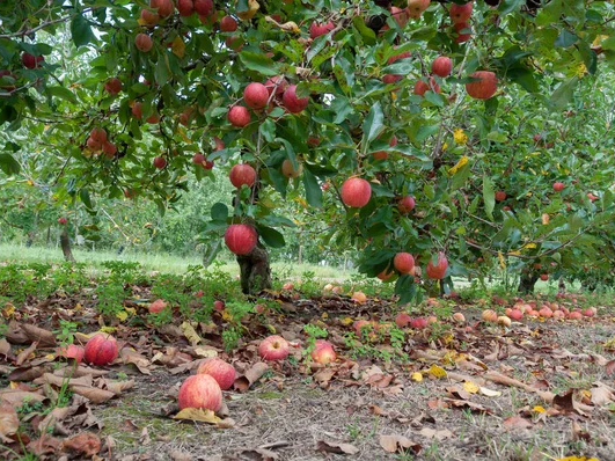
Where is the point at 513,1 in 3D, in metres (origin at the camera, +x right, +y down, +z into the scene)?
(0.79, -0.87, 1.87)

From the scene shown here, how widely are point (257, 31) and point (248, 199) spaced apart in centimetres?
94

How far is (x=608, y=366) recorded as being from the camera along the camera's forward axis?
294 cm

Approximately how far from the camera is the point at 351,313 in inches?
191

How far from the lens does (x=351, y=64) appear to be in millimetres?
2170

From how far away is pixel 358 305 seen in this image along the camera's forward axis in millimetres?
5553

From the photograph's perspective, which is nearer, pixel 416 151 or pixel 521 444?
pixel 521 444

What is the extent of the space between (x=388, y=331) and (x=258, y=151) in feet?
5.55

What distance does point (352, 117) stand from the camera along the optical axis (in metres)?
2.25

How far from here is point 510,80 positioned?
2.45 metres

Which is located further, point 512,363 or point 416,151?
point 512,363

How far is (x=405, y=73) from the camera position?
2009 millimetres

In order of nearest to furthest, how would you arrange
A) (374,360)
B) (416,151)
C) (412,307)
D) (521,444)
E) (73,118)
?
(521,444) < (416,151) < (374,360) < (73,118) < (412,307)

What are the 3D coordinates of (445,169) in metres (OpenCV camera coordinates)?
(0.95, -0.42, 3.37)

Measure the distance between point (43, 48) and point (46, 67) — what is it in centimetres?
17

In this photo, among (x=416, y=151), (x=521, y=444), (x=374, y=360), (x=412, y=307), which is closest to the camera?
(x=521, y=444)

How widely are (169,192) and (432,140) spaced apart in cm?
274

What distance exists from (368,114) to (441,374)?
145 cm

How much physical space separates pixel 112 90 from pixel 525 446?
3180 mm

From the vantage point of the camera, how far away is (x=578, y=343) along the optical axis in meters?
3.98

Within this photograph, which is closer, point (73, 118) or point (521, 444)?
point (521, 444)

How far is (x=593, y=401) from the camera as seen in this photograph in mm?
2189

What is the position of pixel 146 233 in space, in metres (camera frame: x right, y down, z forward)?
(-3.87, 0.07, 11.51)
